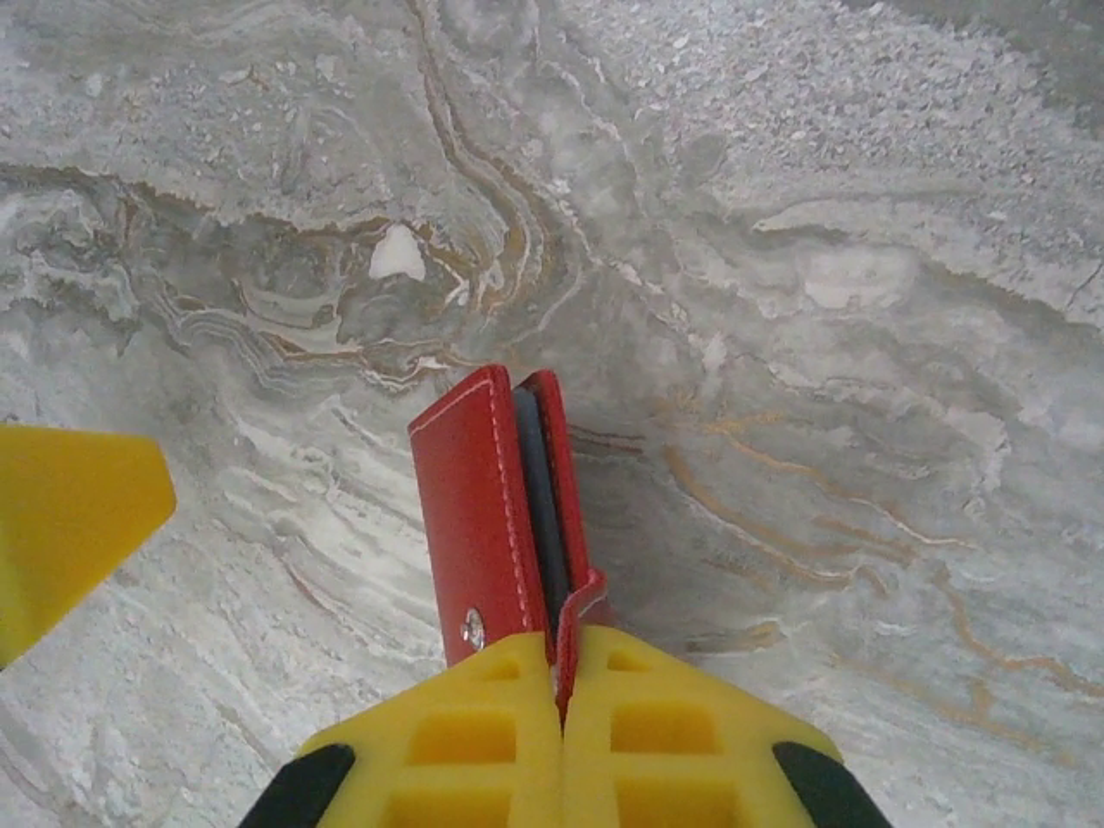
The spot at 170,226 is 0.0 centimeters above the floor.
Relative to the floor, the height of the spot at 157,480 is 9.0 centimeters.
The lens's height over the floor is 17.2 centimeters.
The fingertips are 8.5 centimeters off the floor.
